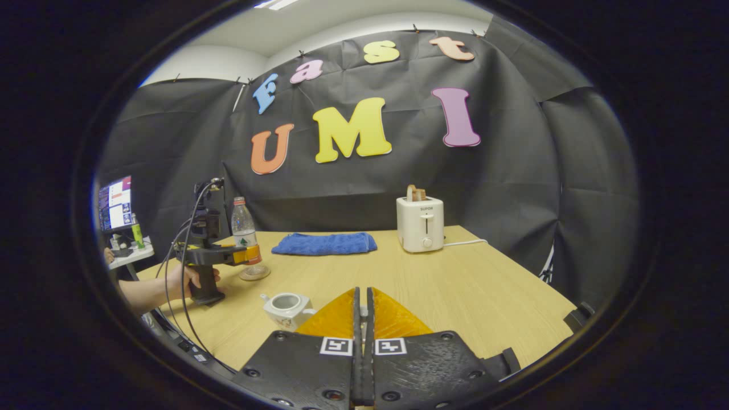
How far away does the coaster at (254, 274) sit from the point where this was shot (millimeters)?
379
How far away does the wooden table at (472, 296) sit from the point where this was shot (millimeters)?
246
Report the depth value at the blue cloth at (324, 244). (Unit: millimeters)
591
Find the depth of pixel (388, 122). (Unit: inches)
26.5
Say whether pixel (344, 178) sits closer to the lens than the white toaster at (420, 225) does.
No
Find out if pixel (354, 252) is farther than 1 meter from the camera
No
